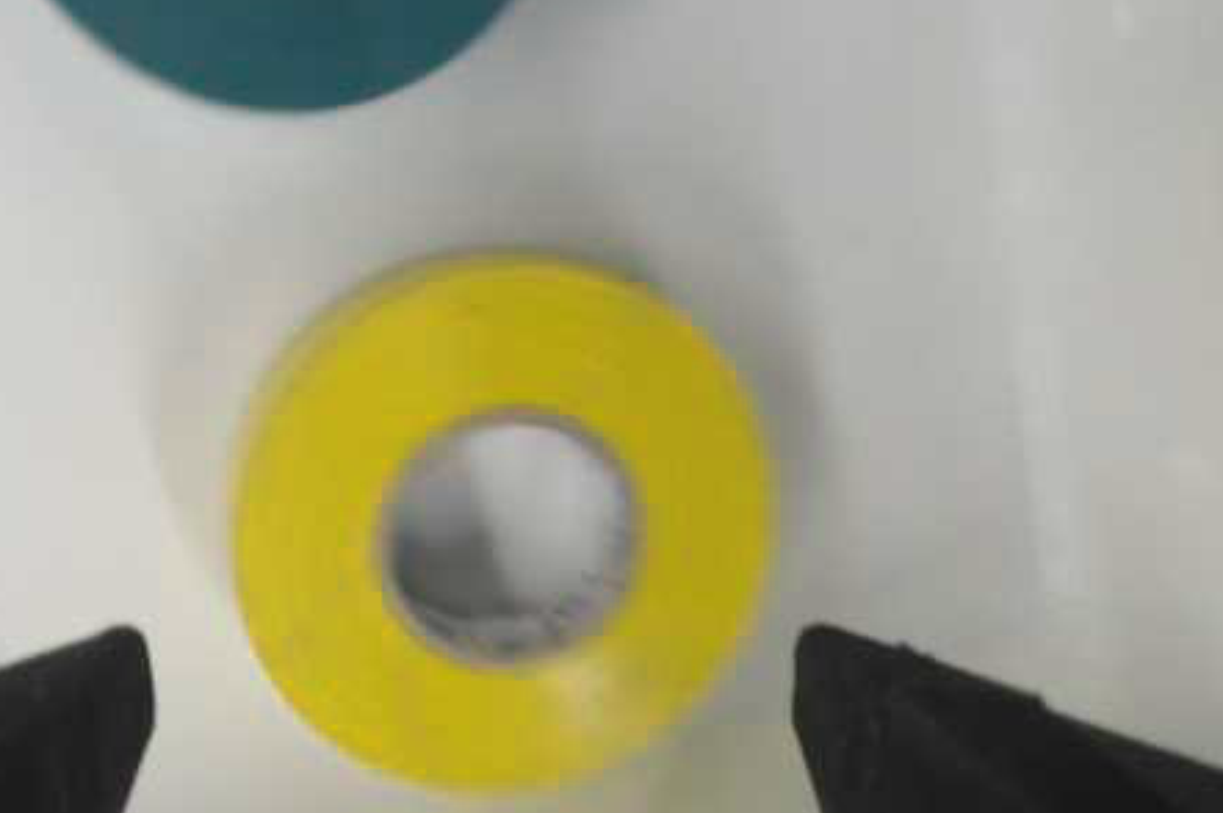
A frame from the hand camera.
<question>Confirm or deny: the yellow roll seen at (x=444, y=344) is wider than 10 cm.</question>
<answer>No</answer>
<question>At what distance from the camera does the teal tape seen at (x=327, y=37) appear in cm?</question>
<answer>21.4 cm</answer>
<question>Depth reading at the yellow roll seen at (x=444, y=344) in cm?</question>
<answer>22.9 cm</answer>
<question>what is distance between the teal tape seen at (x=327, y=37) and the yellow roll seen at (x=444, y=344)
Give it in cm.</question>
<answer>4.0 cm</answer>
